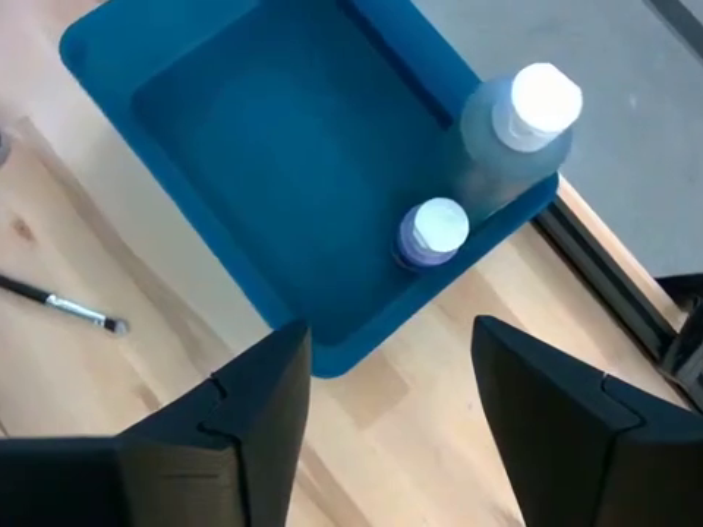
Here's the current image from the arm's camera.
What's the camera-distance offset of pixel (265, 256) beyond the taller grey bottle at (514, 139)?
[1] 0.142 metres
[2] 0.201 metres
1
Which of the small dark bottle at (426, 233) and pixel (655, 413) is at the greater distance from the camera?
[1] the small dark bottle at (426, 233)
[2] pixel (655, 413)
1
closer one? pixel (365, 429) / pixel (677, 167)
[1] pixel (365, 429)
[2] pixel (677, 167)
1
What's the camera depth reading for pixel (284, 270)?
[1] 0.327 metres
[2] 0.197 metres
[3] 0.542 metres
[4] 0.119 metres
1
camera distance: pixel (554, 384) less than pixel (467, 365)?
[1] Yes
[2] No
1
